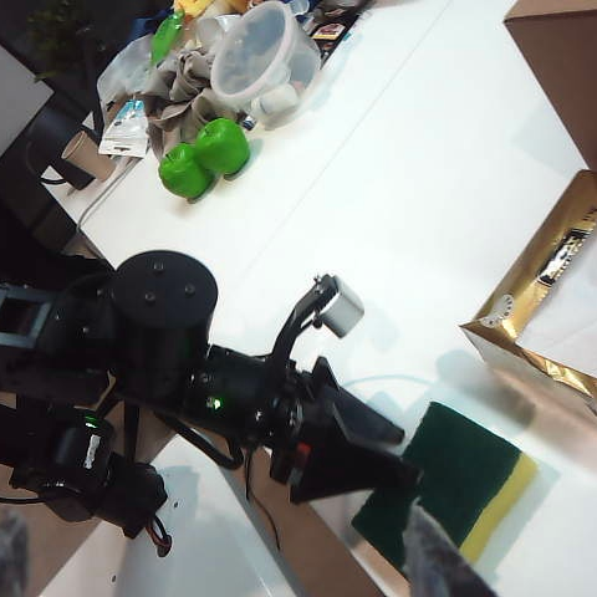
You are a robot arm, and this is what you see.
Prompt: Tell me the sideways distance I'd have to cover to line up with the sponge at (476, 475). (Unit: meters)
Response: right: 0.128 meters

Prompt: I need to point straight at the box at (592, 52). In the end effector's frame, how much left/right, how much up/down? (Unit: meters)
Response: right: 0.167 meters, up: 0.037 meters

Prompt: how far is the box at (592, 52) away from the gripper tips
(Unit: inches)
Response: 12.0 inches

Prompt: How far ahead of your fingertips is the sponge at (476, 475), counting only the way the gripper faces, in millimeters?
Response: 176 millimeters

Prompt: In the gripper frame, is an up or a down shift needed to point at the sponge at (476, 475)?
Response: down

